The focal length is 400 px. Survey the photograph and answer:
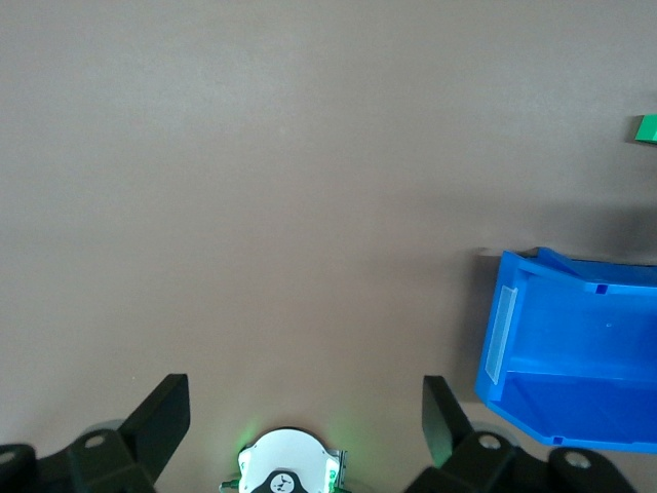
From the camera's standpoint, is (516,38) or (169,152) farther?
(169,152)

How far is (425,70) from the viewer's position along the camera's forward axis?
0.531m

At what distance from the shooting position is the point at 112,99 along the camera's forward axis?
562mm

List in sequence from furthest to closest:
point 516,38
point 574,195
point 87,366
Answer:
point 87,366 > point 574,195 > point 516,38

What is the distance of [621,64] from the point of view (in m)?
0.517

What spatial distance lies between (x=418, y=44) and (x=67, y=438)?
2.948ft

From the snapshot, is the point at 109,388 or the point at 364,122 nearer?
the point at 364,122

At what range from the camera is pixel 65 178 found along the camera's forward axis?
1.962 ft

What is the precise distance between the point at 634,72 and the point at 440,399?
0.602 metres

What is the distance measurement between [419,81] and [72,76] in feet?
1.591

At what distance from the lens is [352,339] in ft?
2.131

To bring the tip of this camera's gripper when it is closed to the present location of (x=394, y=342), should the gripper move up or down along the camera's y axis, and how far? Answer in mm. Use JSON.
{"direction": "down", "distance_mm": 87}

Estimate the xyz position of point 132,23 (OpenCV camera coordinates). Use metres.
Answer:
(-0.268, -0.307, 0.532)

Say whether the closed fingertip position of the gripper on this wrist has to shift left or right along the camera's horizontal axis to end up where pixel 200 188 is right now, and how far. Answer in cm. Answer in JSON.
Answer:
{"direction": "left", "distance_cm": 18.5}

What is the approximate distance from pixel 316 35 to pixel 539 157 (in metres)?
0.349

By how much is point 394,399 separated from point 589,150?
0.483m

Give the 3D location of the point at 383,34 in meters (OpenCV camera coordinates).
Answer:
(0.068, -0.285, 0.521)

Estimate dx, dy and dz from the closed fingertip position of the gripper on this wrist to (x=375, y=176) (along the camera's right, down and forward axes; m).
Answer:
(0.073, -0.170, 0.410)

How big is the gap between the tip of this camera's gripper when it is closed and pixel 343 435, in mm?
603

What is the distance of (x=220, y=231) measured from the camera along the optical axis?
23.98 inches

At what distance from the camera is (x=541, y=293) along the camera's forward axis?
2.006 ft

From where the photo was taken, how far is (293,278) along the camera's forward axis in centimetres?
62.5

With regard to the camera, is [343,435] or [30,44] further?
[343,435]

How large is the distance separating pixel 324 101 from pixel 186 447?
2.136 feet

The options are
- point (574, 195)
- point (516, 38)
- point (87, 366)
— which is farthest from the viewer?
point (87, 366)

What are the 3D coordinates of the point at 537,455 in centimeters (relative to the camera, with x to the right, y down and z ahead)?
(36.3, 36.1, 69.6)

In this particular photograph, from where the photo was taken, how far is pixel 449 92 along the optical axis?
53.8 cm
